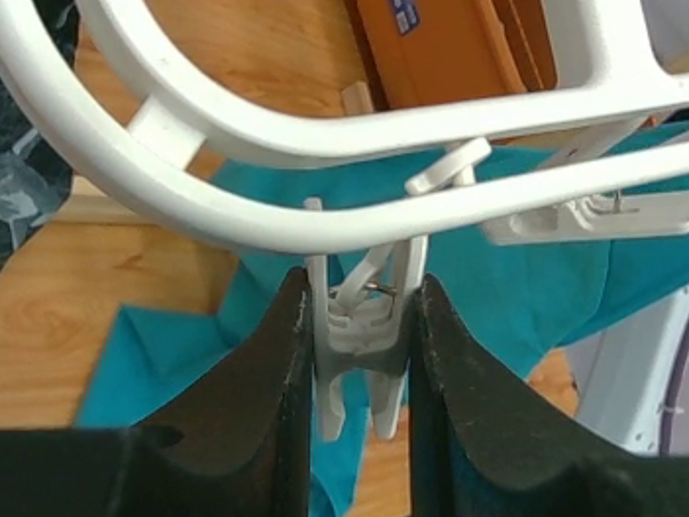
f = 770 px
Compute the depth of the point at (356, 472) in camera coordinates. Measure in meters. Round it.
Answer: About 0.57 meters
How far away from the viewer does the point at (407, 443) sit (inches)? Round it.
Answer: About 25 inches
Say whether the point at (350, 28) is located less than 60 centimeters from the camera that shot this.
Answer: No
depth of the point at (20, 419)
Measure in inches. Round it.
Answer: About 17 inches
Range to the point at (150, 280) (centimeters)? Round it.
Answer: About 52 centimeters
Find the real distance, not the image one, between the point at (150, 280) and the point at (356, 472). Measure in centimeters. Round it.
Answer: About 20 centimeters
